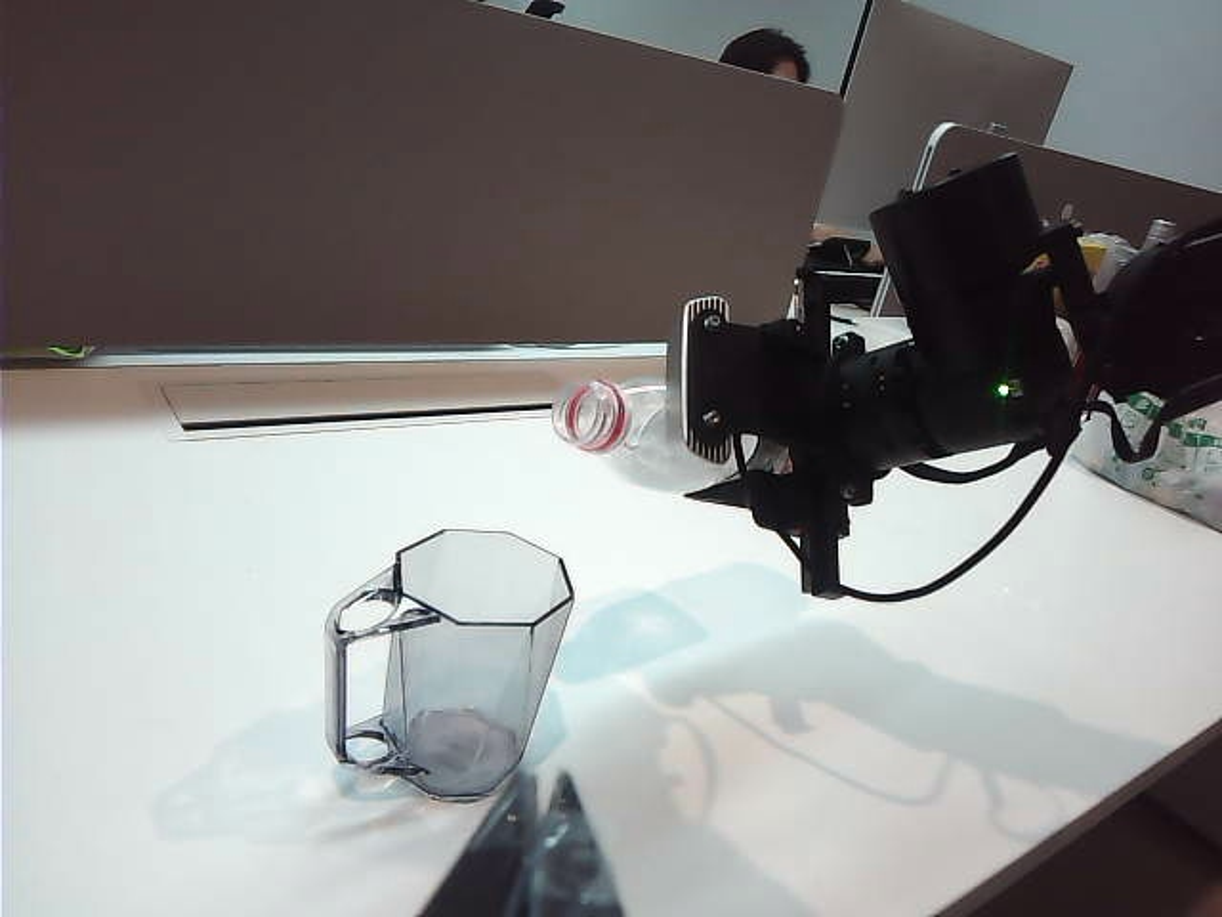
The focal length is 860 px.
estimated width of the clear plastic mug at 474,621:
0.101 meters
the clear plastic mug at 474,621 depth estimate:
0.362 meters
